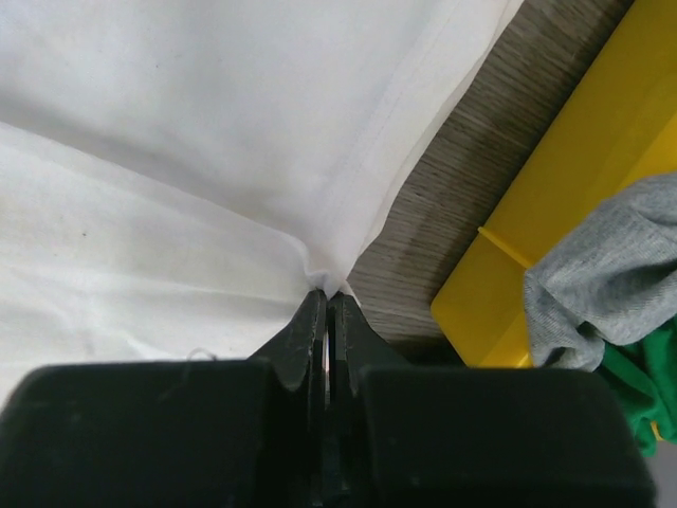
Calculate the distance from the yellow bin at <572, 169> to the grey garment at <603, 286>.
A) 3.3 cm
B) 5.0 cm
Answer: B
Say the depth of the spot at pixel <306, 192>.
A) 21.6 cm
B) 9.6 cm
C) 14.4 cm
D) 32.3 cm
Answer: C
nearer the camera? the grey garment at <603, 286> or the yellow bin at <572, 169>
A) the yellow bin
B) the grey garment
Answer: B
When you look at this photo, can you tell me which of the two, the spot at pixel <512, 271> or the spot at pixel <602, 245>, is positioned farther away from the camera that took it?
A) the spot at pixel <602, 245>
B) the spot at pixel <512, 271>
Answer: B
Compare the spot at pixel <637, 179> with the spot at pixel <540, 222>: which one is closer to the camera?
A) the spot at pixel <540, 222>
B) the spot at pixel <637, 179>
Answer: B
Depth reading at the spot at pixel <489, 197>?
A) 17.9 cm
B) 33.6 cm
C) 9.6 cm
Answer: A
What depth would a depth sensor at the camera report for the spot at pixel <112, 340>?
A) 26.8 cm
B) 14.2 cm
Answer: B
